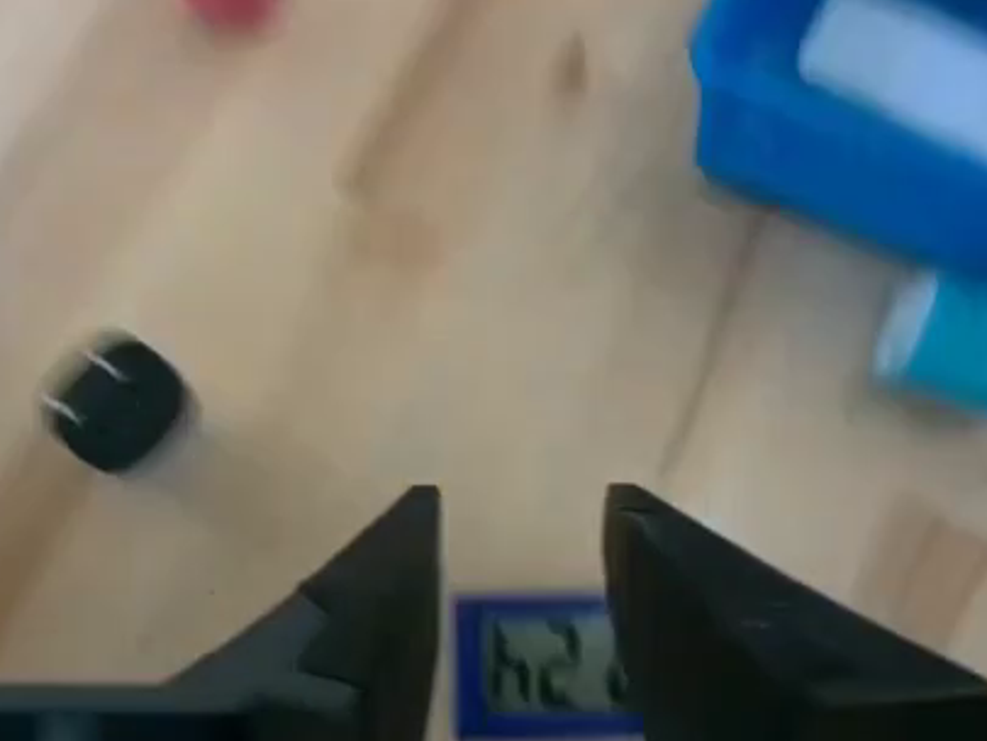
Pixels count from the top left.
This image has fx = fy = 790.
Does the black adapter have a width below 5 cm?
yes
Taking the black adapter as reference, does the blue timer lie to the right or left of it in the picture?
right
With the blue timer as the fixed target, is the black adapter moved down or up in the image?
down
